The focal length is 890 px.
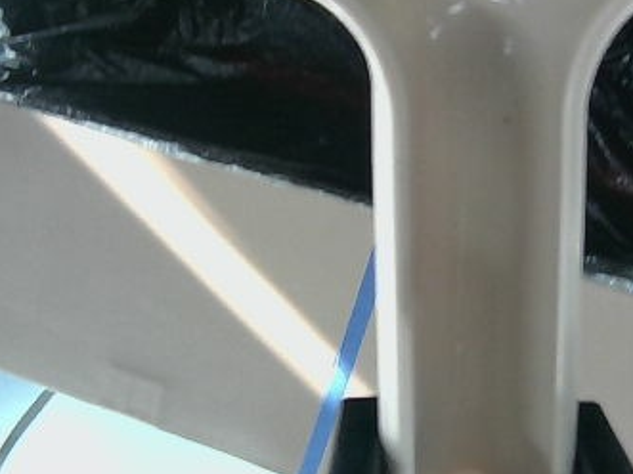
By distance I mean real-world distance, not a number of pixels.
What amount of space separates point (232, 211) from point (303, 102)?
118 millimetres

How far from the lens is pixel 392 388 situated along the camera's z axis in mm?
130

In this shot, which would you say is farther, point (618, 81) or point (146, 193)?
point (146, 193)

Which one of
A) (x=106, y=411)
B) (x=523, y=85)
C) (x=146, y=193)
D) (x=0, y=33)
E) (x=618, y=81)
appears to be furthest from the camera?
(x=106, y=411)

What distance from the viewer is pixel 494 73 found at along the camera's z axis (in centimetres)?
12.2

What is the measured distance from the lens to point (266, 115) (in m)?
0.340

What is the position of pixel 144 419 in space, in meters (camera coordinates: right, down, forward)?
(-0.093, 0.100, 0.490)

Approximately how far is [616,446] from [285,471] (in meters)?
0.368

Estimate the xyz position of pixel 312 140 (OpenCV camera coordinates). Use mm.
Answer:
(-1, -36, 338)

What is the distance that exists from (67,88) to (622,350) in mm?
272

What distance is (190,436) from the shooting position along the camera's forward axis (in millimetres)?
487

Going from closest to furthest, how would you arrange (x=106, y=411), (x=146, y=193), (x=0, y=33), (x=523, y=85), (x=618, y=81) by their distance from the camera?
(x=523, y=85)
(x=618, y=81)
(x=0, y=33)
(x=146, y=193)
(x=106, y=411)

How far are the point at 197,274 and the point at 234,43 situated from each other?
153 millimetres

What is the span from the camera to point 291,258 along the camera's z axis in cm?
44.3

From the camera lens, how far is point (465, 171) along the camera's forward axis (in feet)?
0.407

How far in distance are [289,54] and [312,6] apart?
1.9 cm

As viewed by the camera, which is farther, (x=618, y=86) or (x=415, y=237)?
(x=618, y=86)

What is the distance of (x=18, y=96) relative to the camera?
0.345 metres

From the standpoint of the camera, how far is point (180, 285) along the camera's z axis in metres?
0.461

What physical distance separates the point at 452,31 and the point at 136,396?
1.308 feet

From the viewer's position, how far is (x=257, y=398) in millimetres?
469

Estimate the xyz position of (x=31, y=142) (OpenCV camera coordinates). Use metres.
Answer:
(-0.141, -0.047, 0.460)

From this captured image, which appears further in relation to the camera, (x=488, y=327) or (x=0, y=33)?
(x=0, y=33)
